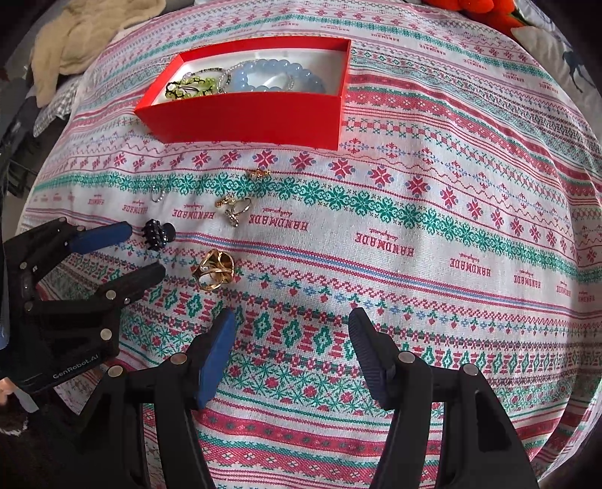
Q: What's the distance from my viewpoint to the point at (302, 114)?
A: 13.4 centimetres.
Q: How much is the distance from the point at (465, 361) to the point at (425, 264)?
A: 7.8 centimetres.
Q: What's the depth of the point at (437, 195) in this frame?
A: 14.0 centimetres.
Q: Say the depth of the point at (429, 334).
A: 12.5 centimetres.
Q: From where this photo was taken, how far away is the point at (271, 381)?
A: 11.6 centimetres.
Q: For the point at (220, 318) and the point at (425, 264), whose distance to the camera is larger?
A: The point at (425, 264).
